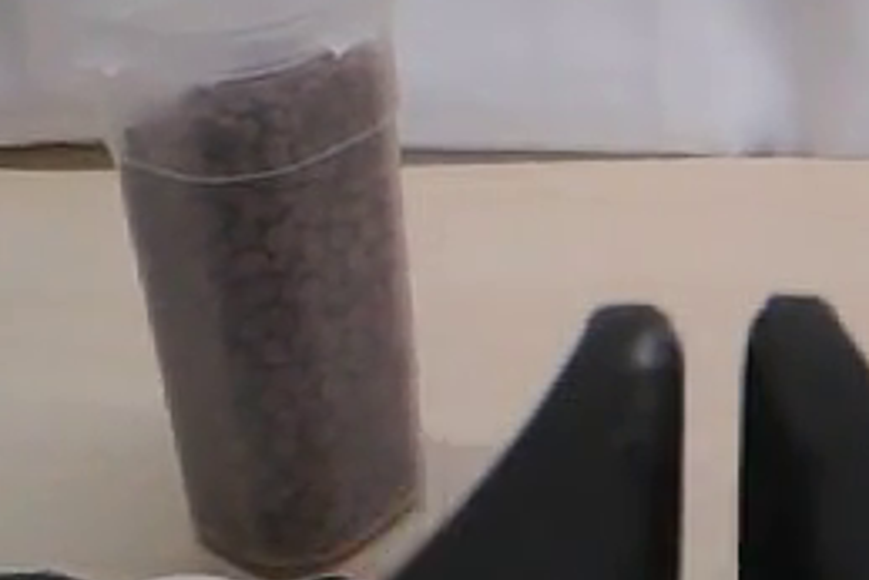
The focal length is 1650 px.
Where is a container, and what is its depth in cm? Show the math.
Pixel: (243, 62)
Opposite edges: (140, 267), (405, 247)
Apparent size = sqrt((405 - 140)^2 + (267 - 247)^2) = 266 px
Actual size ≈ 7.2 cm
Distance from the camera = focal length * actual size / apparent size = 1650 * 7.2 / 266 = 44.7 cm
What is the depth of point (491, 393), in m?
0.567
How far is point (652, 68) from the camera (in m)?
0.735
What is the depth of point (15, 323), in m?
0.632
